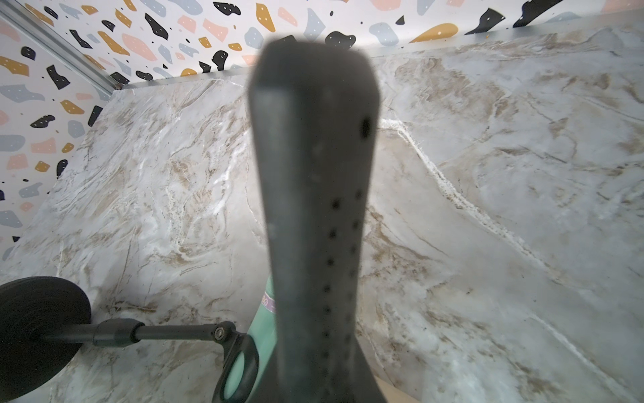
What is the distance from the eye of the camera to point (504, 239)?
7.46 inches

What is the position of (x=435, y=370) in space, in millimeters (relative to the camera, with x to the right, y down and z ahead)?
(91, 121, 173)

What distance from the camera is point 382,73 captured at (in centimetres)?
30.2

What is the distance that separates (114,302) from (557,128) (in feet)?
1.776

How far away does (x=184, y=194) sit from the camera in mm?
340

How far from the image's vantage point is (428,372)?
0.174 m

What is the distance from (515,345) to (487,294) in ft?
0.110

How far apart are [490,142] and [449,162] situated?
4.1 centimetres

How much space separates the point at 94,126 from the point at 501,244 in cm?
78.5

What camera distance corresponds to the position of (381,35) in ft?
1.090

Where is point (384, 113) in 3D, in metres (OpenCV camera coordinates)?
(0.083, -0.100, 0.277)

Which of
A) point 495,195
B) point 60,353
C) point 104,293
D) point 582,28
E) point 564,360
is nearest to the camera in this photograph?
point 564,360

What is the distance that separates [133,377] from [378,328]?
11.05 inches

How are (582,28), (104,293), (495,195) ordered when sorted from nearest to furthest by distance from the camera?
(495,195)
(582,28)
(104,293)

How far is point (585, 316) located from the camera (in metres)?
0.158

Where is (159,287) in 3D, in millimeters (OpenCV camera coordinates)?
(-203, 105, 290)

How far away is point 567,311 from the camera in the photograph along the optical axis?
0.529 feet

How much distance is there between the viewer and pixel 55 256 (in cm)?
39.0

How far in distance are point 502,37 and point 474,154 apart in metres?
0.158

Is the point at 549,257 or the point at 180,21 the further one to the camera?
the point at 180,21

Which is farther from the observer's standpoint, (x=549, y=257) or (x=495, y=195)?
(x=495, y=195)

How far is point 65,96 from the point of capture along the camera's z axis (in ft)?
1.756

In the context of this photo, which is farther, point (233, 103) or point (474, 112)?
point (233, 103)
